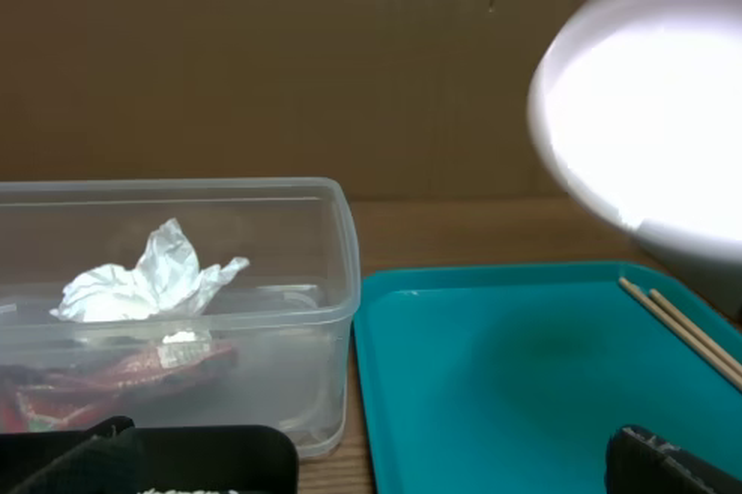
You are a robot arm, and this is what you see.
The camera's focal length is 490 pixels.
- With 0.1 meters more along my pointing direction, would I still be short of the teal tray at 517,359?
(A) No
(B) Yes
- (B) Yes
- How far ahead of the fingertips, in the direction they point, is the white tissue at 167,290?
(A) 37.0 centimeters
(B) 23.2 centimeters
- (B) 23.2 centimeters
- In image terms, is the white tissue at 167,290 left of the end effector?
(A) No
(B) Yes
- (B) Yes
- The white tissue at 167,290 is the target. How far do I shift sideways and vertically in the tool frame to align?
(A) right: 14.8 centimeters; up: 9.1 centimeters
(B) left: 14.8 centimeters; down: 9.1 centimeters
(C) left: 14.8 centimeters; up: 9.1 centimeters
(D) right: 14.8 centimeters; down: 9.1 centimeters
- (B) left: 14.8 centimeters; down: 9.1 centimeters
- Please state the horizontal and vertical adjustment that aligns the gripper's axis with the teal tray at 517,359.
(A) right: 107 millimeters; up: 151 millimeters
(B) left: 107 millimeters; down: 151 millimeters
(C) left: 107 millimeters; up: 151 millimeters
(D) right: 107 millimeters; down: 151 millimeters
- (D) right: 107 millimeters; down: 151 millimeters
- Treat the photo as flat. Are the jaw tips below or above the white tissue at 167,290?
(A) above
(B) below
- (B) below
